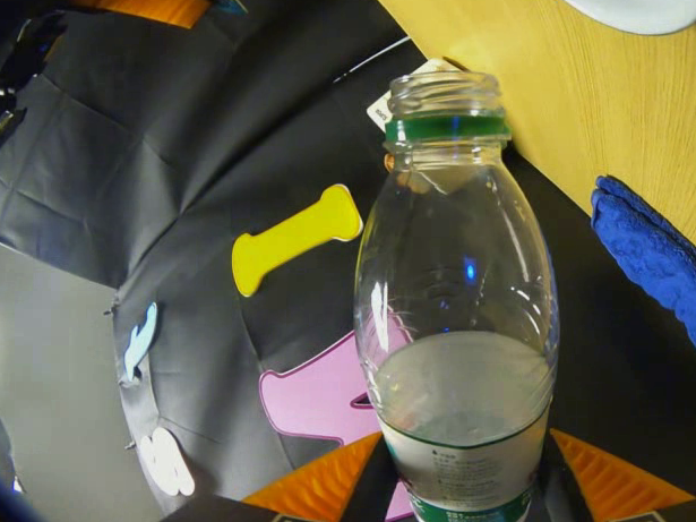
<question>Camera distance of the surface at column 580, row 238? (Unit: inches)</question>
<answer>17.4 inches</answer>
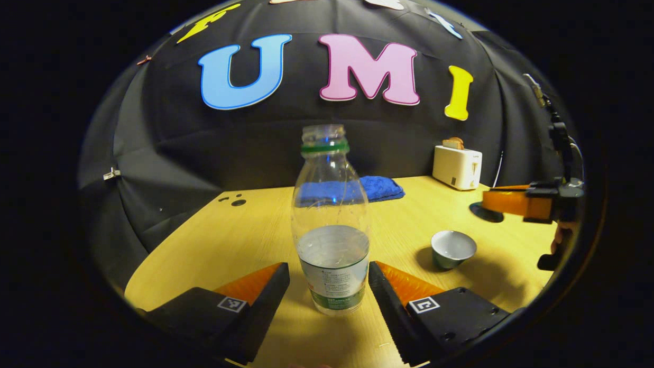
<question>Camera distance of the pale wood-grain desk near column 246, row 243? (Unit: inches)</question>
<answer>12.4 inches</answer>
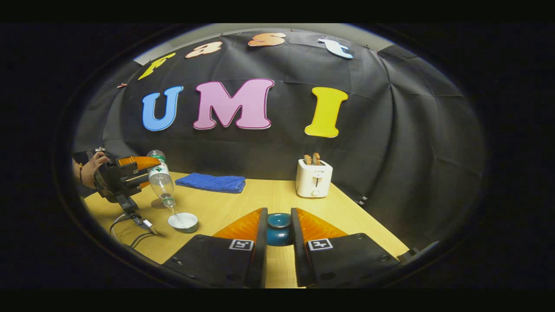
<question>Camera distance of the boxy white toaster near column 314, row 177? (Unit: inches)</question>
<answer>17.7 inches</answer>
